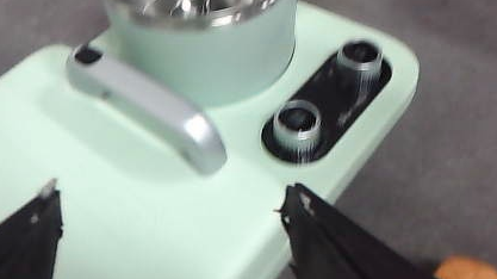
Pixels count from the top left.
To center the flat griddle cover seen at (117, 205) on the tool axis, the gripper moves 4 cm to the left and 13 cm down.
